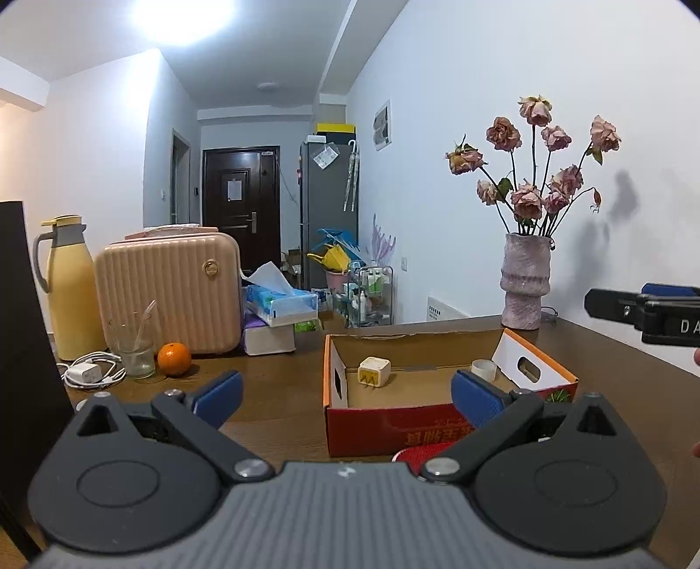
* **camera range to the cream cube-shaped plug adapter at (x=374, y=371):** 49.7 cm
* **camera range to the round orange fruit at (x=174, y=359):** 50.1 cm
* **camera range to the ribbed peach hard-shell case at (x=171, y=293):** 54.7 cm
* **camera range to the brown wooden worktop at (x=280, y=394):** 48.0 cm
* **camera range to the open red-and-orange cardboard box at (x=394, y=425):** 33.1 cm
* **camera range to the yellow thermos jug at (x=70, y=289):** 49.5 cm
